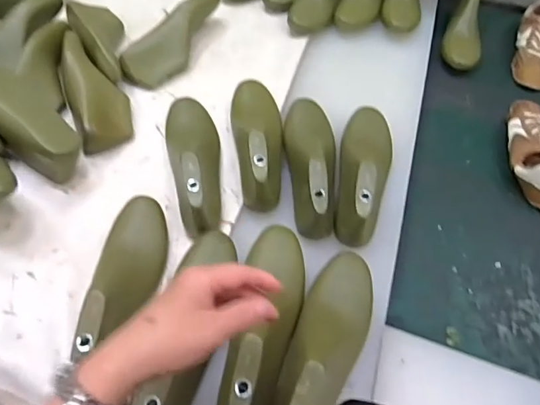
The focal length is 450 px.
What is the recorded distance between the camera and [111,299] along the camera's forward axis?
1.664ft

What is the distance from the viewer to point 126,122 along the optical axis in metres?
0.72

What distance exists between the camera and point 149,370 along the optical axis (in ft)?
1.02

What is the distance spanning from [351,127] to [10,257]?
52.3cm

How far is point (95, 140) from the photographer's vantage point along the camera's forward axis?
685 millimetres

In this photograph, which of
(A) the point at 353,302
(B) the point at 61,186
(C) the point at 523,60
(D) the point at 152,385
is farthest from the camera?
(C) the point at 523,60

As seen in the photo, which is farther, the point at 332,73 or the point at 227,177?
the point at 332,73

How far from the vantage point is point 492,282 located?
692 mm

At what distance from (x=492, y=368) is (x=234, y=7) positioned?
767 mm

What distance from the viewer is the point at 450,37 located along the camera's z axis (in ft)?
3.03

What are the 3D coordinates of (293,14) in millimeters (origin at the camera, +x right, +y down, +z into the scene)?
(45, -369, 850)

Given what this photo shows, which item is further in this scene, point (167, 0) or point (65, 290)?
point (167, 0)

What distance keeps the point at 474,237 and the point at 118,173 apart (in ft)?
1.83

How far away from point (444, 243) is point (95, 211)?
52.1 cm

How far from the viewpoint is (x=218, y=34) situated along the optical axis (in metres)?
0.86

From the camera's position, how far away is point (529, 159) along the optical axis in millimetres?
760

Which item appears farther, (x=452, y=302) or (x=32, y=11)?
(x=32, y=11)

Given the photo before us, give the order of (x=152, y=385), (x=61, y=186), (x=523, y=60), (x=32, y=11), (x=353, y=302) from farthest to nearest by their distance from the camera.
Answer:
1. (x=523, y=60)
2. (x=32, y=11)
3. (x=61, y=186)
4. (x=353, y=302)
5. (x=152, y=385)

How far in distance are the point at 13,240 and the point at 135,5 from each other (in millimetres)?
553

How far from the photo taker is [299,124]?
0.71 metres

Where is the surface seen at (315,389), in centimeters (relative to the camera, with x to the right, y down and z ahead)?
(4.3, 17.9, 47.2)

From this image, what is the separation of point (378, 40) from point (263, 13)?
0.24 metres

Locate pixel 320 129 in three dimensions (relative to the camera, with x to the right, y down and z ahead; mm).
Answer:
(79, -117, 708)
